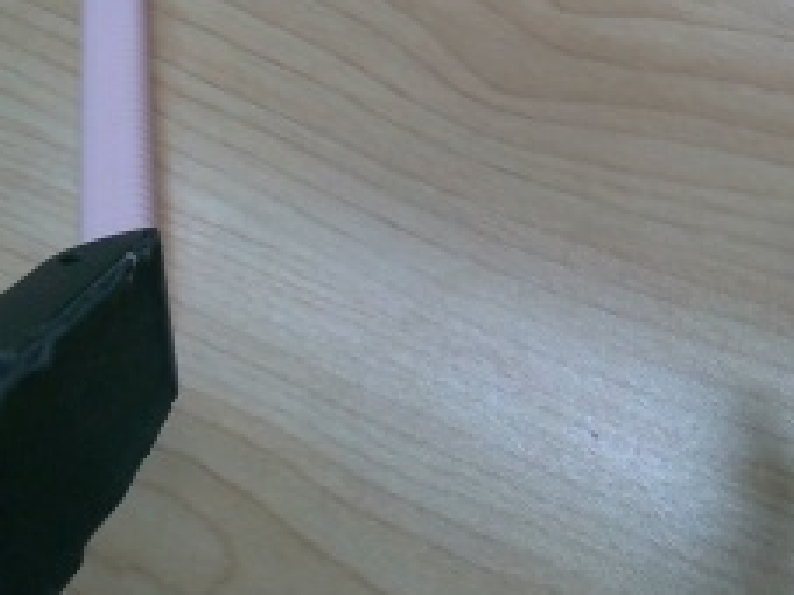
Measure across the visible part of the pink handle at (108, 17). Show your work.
True size ~ 1.3 cm
Edges: (82, 17), (148, 17)
Apparent size = 148 - 82 = 66 px
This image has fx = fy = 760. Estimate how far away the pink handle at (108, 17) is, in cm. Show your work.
Depth = focal length * true size / apparent size = 760 * 1.3 / 66 = 15.0 cm
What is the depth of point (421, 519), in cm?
11.0
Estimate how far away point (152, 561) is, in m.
0.108
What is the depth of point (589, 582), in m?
0.106
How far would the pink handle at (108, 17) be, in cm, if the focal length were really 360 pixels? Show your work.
Depth = focal length * true size / apparent size = 360 * 1.3 / 66 = 7.1 cm
